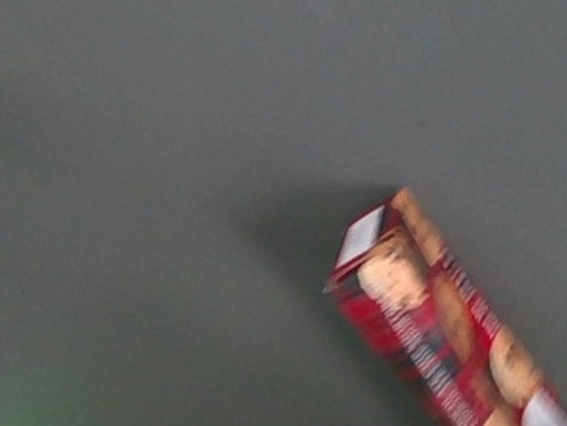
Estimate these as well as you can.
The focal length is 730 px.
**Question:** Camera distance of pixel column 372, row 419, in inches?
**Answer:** 18.4

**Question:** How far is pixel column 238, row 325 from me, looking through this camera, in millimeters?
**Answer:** 467

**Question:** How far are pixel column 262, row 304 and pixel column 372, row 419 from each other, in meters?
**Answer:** 0.104

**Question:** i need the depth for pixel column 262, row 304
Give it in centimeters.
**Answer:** 46.1

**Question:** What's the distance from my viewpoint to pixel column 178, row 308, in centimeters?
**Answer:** 47.2

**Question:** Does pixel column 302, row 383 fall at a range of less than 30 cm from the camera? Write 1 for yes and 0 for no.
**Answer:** 0

